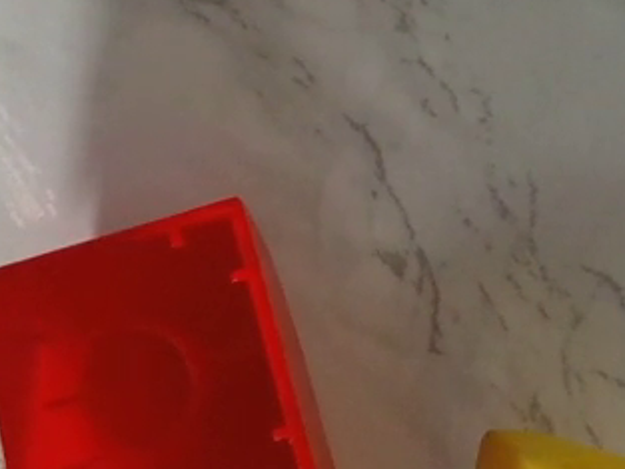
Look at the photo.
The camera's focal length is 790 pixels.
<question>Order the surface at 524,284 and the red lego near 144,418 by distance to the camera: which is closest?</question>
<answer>red lego near 144,418</answer>
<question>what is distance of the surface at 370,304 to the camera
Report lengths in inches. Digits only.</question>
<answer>4.0</answer>
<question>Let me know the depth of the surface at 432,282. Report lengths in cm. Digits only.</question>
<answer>10.0</answer>
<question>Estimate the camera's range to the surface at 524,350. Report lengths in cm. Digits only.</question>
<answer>10.2</answer>
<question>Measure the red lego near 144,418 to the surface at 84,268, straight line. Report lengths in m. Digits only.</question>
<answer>0.016</answer>
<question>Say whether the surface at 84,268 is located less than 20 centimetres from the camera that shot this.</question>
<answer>Yes</answer>
